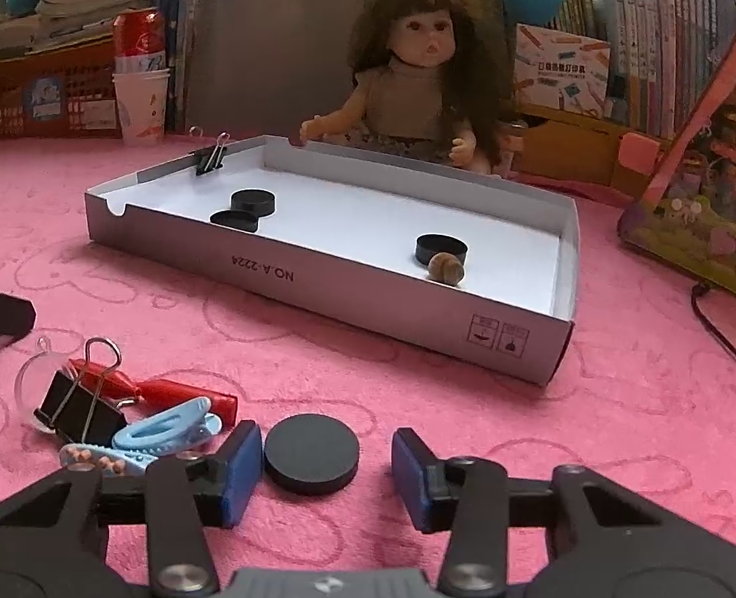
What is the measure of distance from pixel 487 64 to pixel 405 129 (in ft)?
0.377

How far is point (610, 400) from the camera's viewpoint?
0.700 ft

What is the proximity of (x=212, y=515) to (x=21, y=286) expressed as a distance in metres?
0.240

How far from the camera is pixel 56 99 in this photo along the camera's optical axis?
61.6 cm

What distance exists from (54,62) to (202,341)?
65.7 cm

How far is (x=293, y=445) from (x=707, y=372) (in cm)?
24.4

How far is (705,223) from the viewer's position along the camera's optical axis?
351 mm

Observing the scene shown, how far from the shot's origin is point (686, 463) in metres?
0.179

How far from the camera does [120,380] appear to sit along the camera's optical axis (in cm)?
16.8

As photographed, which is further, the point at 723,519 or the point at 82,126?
the point at 82,126

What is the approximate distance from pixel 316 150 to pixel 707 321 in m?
0.370

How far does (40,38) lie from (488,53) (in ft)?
2.114

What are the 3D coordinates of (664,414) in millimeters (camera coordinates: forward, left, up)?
(207, -146, -55)

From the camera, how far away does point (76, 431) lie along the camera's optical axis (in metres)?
0.149

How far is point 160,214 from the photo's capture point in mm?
262

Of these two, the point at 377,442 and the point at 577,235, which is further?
the point at 577,235

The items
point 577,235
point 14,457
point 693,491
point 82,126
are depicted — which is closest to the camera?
point 14,457

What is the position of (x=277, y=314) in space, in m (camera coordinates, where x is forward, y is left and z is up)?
(0.248, 0.046, -0.008)

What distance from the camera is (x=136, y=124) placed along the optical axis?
558mm

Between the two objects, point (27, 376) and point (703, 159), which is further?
point (703, 159)

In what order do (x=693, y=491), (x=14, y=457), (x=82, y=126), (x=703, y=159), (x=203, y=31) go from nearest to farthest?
(x=14, y=457) < (x=693, y=491) < (x=703, y=159) < (x=203, y=31) < (x=82, y=126)

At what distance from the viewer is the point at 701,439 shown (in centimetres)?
19.2

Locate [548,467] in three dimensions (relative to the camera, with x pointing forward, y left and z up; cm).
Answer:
(17.5, -7.0, -6.4)
